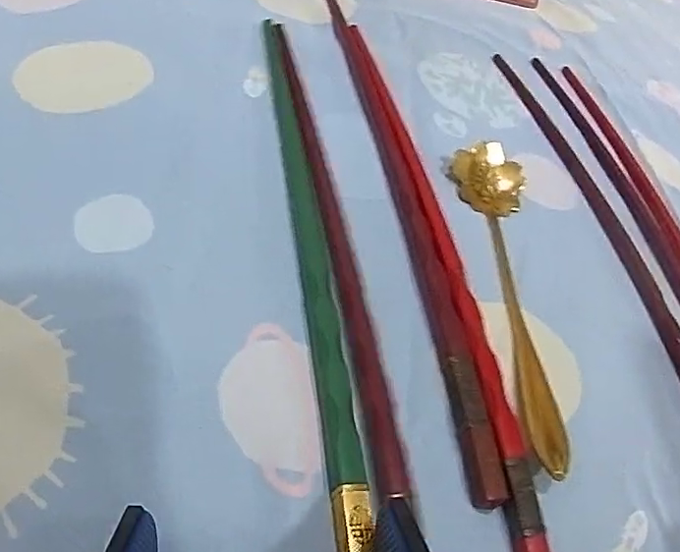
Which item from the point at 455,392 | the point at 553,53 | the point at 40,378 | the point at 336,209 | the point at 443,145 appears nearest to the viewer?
the point at 40,378

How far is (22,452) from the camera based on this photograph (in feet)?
0.382

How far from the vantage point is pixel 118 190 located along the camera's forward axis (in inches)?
6.69

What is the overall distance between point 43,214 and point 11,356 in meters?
0.048

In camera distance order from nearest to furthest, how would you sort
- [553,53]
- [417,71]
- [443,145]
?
1. [443,145]
2. [417,71]
3. [553,53]

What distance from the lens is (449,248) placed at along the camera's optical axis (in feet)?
0.588

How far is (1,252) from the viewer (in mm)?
147

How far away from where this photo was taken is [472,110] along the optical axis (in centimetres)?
23.7

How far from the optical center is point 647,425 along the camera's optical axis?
0.530ft

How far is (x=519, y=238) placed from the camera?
0.196 metres

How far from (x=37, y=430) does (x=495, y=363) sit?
4.61 inches

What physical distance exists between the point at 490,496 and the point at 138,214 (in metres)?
0.121

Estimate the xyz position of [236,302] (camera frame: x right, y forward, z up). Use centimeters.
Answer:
(-2.7, 15.5, -0.7)

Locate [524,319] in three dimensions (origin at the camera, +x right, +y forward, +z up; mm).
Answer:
(55, 175, -12)

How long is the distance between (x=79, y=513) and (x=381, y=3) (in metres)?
0.265

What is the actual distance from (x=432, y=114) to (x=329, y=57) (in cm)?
4.9

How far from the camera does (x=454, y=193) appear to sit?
20.2 cm

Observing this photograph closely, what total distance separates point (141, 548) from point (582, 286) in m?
0.155

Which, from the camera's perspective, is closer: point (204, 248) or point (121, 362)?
point (121, 362)

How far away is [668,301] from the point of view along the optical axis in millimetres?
198

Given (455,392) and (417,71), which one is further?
(417,71)

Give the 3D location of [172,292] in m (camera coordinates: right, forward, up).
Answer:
(-0.043, 0.152, -0.004)
